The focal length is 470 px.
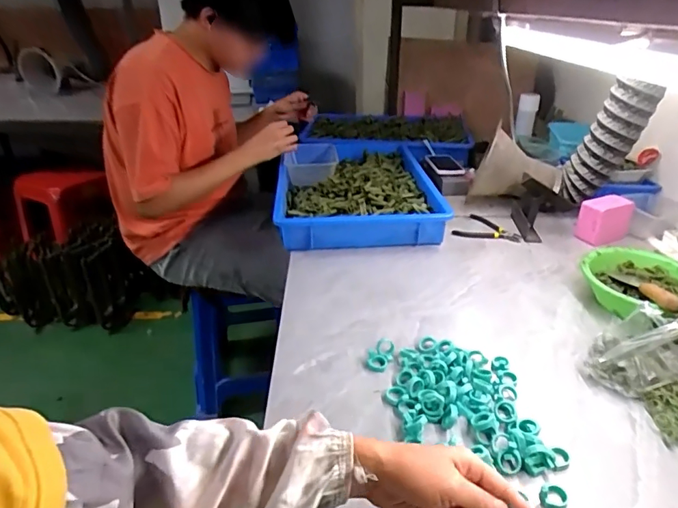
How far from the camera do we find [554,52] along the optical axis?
1032 mm

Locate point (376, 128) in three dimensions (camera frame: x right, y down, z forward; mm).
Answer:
(137, -453, 1696)

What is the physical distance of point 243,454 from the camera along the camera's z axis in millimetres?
380

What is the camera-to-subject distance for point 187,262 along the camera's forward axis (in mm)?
1313

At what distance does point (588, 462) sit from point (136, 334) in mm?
1880

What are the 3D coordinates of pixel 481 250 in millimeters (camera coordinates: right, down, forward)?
(309, -6, 996)

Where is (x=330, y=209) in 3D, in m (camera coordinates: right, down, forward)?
(-0.018, -0.101, 1.088)

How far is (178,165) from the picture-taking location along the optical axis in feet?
4.050

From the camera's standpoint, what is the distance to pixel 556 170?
3.660 feet

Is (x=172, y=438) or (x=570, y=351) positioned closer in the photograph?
(x=172, y=438)

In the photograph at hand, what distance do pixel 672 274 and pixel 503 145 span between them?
0.495 meters

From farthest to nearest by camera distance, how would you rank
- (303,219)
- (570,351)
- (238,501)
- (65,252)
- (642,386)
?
1. (65,252)
2. (303,219)
3. (570,351)
4. (642,386)
5. (238,501)

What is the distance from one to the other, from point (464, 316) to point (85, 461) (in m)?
0.603

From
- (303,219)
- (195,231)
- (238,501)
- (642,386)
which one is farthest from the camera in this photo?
(195,231)

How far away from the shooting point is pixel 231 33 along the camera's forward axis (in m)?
1.217

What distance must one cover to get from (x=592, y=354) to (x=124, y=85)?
120.6 cm

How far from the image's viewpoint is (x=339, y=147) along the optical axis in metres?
1.464

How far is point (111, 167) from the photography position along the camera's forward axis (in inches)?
50.87

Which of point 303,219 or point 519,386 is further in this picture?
point 303,219

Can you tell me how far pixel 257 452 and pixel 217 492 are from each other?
0.039 meters

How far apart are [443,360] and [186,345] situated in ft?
5.001

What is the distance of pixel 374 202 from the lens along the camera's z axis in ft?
3.631
